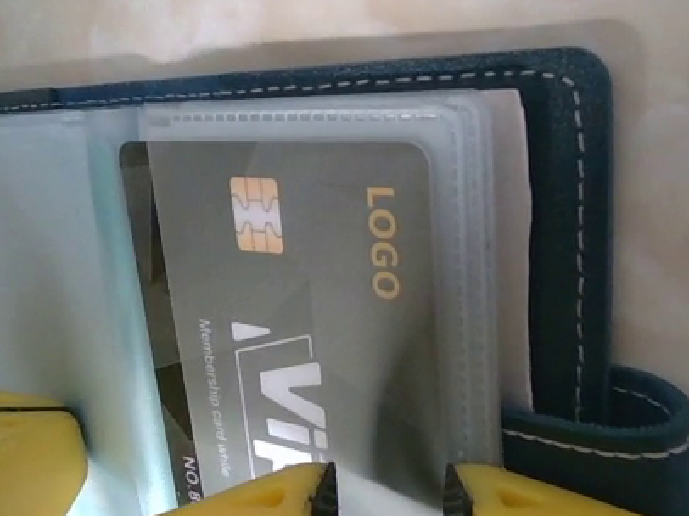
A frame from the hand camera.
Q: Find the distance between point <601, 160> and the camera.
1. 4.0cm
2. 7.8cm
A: 2.
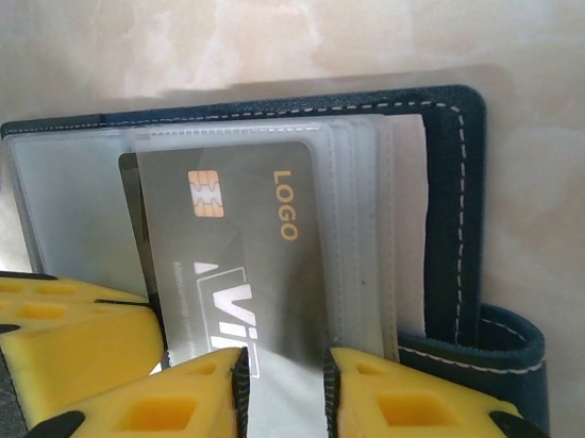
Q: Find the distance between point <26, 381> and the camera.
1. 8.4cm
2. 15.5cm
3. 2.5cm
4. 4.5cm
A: 1.
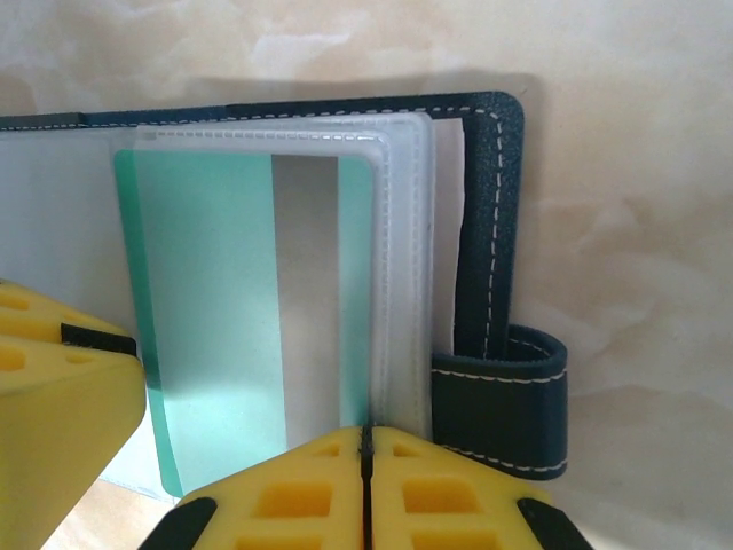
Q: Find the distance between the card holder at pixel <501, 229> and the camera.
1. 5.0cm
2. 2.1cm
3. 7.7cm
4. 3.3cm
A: 3.
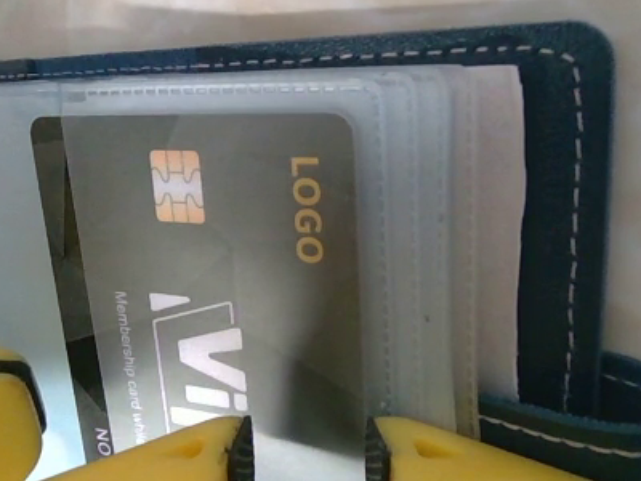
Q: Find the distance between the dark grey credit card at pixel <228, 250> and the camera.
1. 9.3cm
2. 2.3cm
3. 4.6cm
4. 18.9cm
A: 1.
